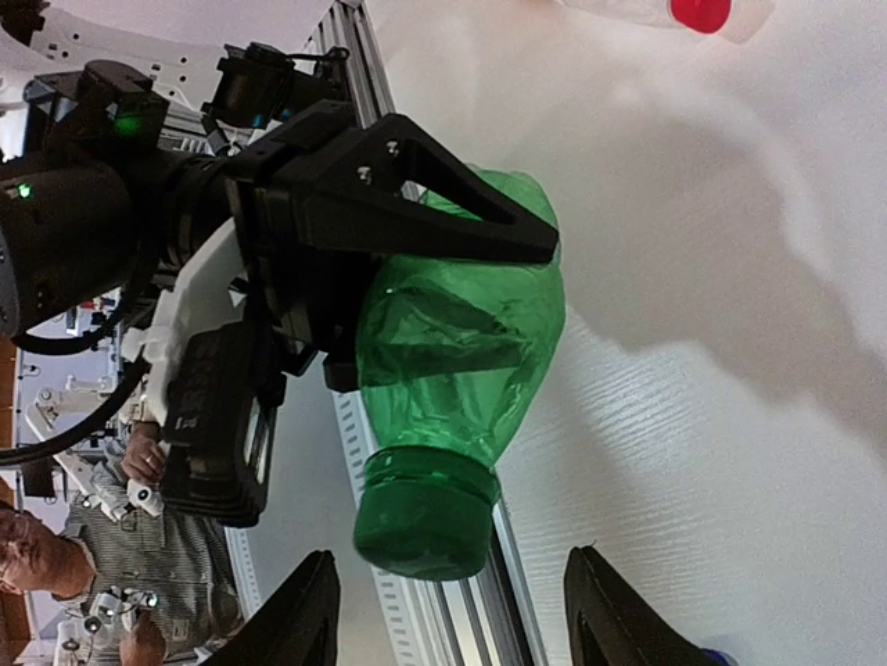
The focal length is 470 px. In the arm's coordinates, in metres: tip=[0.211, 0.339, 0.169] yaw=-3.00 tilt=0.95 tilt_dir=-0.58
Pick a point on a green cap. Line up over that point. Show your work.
Green cap: at (423, 527)
Where the gripper would land: (451, 575)
Offset right in the image ~ 0.002 m
Offset up in the image ~ 0.014 m
Image right, in the arm's axes = (cos(yaw), sin(yaw)) = (cos(-3.00), sin(-3.00)) = (-0.990, -0.141)
Image up, in the arm's axes = (-sin(yaw), cos(yaw)) = (0.141, -0.990)
Move = offset right * image right + offset up * image up = 0.002 * (-0.990, -0.141) + 0.014 * (0.141, -0.990) = (0.000, -0.014) m
Goal = tip + move = (0.211, 0.339) + (0.000, -0.014) = (0.211, 0.325) m
Distance to move = sqrt(0.000**2 + (-0.014)**2) = 0.014 m
Lined up before moving (within 0.02 m)? 0.014 < 0.02, so yes
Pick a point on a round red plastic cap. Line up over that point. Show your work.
Round red plastic cap: at (707, 20)
Where the gripper would land: (451, 575)
Offset right in the image ~ 0.053 m
Offset up in the image ~ 0.214 m
Image right, in the arm's axes = (cos(yaw), sin(yaw)) = (cos(-3.00), sin(-3.00)) = (-0.990, -0.141)
Image up, in the arm's axes = (-sin(yaw), cos(yaw)) = (0.141, -0.990)
Move = offset right * image right + offset up * image up = 0.053 * (-0.990, -0.141) + 0.214 * (0.141, -0.990) = (-0.022, -0.219) m
Goal = tip + move = (0.211, 0.339) + (-0.022, -0.219) = (0.189, 0.120) m
Distance to move = sqrt((-0.022)**2 + (-0.219)**2) = 0.220 m
Lined up before moving (within 0.02 m)? 0.220 >= 0.02, so no
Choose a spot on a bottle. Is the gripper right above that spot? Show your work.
Bottle: at (458, 336)
Where the gripper would land: (451, 575)
Offset right in the image ~ -0.016 m
Offset up in the image ~ 0.056 m
Image right, in the arm's axes = (cos(yaw), sin(yaw)) = (cos(-3.00), sin(-3.00)) = (-0.990, -0.141)
Image up, in the arm's axes = (-sin(yaw), cos(yaw)) = (0.141, -0.990)
Move = offset right * image right + offset up * image up = -0.016 * (-0.990, -0.141) + 0.056 * (0.141, -0.990) = (0.024, -0.053) m
Goal = tip + move = (0.211, 0.339) + (0.024, -0.053) = (0.235, 0.286) m
Distance to move = sqrt(0.024**2 + (-0.053)**2) = 0.058 m
Lined up (within 0.02 m)? 0.058 >= 0.02, so no
